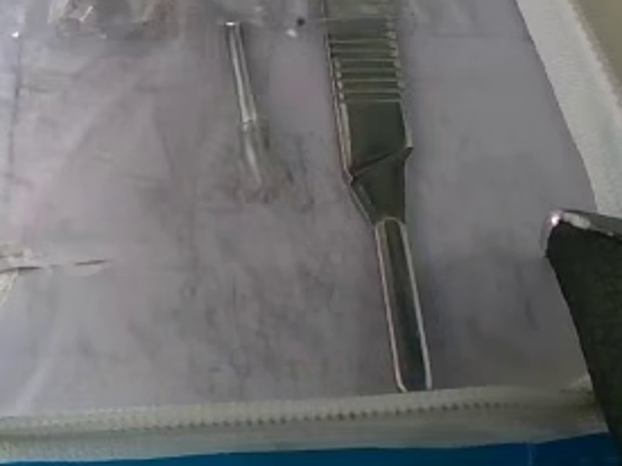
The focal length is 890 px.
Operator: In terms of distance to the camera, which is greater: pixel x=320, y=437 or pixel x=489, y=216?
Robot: Pixel x=489, y=216
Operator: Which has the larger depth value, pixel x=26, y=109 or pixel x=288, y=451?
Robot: Pixel x=26, y=109
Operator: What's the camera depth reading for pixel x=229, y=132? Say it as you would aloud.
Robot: Eleven centimetres
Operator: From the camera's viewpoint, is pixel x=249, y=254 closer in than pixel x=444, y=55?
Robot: Yes
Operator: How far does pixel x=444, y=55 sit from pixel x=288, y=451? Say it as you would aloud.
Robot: Six centimetres
